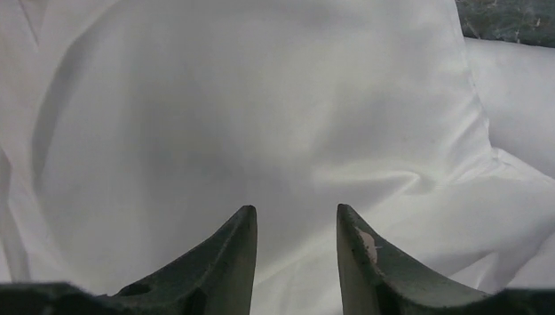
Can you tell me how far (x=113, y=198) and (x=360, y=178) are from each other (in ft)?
0.37

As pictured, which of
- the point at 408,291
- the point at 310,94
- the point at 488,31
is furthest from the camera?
the point at 488,31

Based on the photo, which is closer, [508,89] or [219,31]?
[219,31]

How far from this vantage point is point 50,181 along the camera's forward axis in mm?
152

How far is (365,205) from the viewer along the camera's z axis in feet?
0.65

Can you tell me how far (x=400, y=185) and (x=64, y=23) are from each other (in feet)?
0.54

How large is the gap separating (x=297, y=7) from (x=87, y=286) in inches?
5.81

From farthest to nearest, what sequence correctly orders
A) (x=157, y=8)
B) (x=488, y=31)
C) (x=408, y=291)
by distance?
(x=488, y=31) > (x=157, y=8) > (x=408, y=291)

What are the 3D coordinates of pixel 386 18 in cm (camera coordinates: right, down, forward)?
(4.9, -6.2, 16.9)

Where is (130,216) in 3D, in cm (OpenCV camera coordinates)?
(-6.2, 2.5, 16.5)

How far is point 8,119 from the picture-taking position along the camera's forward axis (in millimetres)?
142

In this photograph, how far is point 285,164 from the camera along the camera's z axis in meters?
0.18

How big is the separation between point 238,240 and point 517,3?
0.628 feet

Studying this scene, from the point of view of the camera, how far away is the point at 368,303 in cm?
7.7

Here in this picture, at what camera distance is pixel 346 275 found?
11.1 cm

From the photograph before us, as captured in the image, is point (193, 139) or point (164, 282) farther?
point (193, 139)

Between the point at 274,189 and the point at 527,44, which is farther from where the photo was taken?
the point at 527,44

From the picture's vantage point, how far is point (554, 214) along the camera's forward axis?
23.8 centimetres

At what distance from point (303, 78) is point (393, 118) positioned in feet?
0.16

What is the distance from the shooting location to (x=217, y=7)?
0.15 m

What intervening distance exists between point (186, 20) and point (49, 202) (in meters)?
0.09

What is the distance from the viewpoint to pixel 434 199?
20.9 cm

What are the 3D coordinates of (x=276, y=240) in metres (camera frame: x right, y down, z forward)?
(0.000, 0.040, 0.186)
